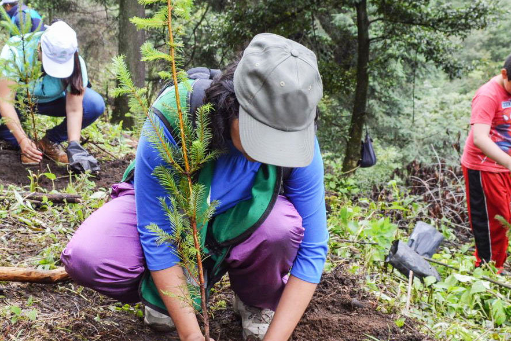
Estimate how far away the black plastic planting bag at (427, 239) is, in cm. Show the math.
Edges: (432, 226), (418, 254)
Actual span ~ 22.0 cm
Apparent span = sqrt((432 - 418)**2 + (254 - 226)**2) = 31 px
Focal length ~ 560 px
Depth = focal length * actual span / apparent span = 560 * 22.0 / 31 = 397.4 cm
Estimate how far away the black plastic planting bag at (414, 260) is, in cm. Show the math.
Edges: (392, 243), (439, 279)
Actual span ~ 34.1 cm
Apparent span = sqrt((439 - 392)**2 + (279 - 243)**2) = 59 px
Depth = focal length * actual span / apparent span = 560 * 34.1 / 59 = 323.7 cm
